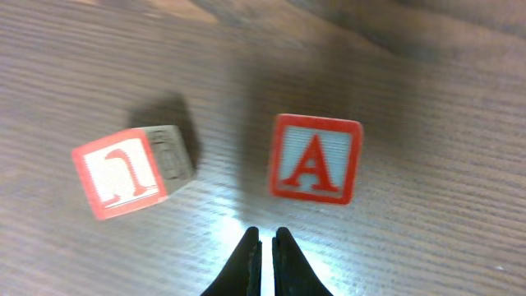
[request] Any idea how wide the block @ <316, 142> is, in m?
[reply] ~0.030 metres.
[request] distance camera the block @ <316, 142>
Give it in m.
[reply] ~0.092 metres.
